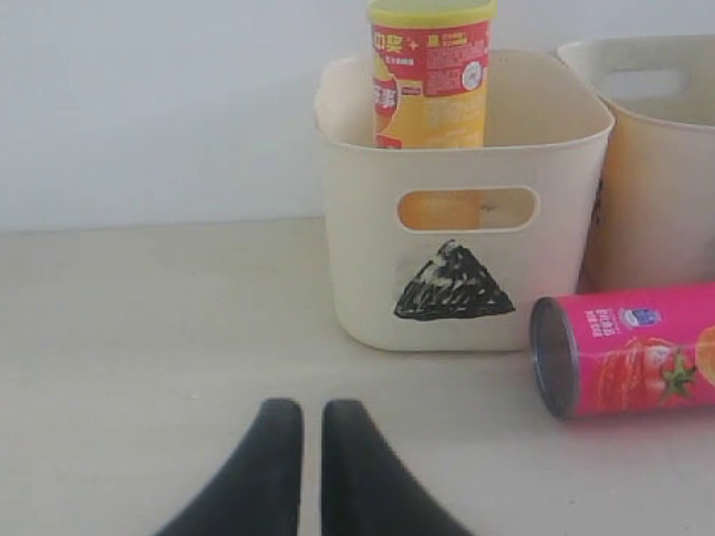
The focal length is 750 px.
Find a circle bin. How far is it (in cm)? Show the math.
Location: (453, 282)
Edges: (325, 200), (593, 200)
Size in the image = 593 − 325 = 268 px
Real size ≈ 15.8 cm
Distance = focal length × real size / size in the image = 750 × 15.8 / 268 = 44.2 cm
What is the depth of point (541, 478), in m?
0.390
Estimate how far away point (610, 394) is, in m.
0.398
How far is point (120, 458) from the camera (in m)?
0.416
